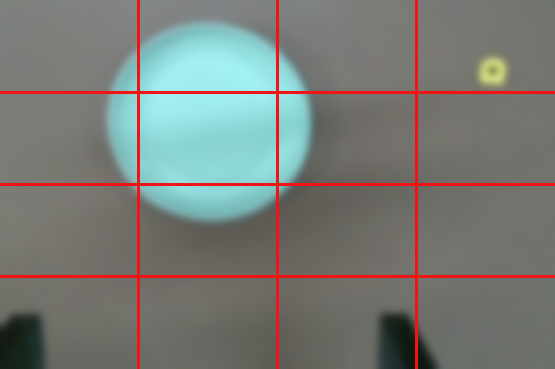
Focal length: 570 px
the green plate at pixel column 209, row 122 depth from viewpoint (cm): 57.8
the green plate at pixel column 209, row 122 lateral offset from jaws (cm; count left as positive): 3.0
